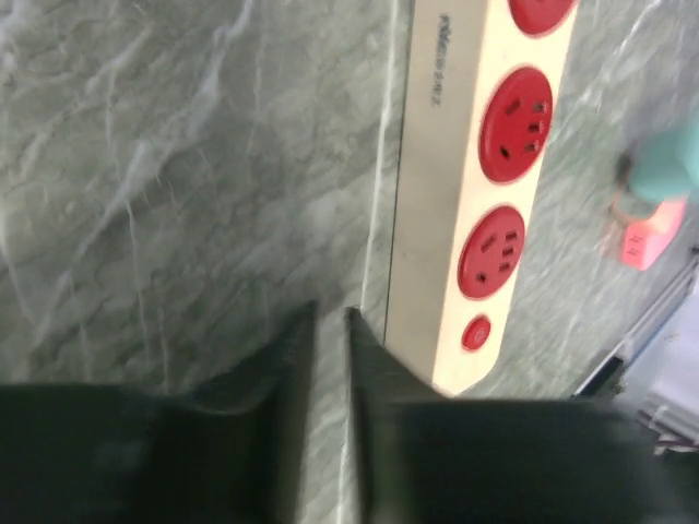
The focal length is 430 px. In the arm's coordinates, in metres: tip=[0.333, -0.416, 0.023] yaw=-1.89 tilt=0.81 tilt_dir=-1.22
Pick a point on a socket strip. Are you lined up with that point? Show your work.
Socket strip: pixel (470, 186)
Spot straight below the gripper: (318, 307)
Offset right in the image: about 0.036 m
Offset up in the image: about 0.046 m
Image right, in the arm's axes = (cos(yaw), sin(yaw)) = (cos(-1.89), sin(-1.89)) = (-0.314, -0.949)
Image up, in the arm's axes = (-sin(yaw), cos(yaw)) = (0.949, -0.314)
Move = offset right * image right + offset up * image up = 0.036 * (-0.314, -0.949) + 0.046 * (0.949, -0.314) = (0.032, -0.049) m
New position = tip + move = (0.333, -0.416) + (0.032, -0.049) = (0.365, -0.465) m
Length of the move = sqrt(0.032^2 + (-0.049)^2) = 0.059 m
Lined up (within 0.02 m)? 0.059 >= 0.02, so no
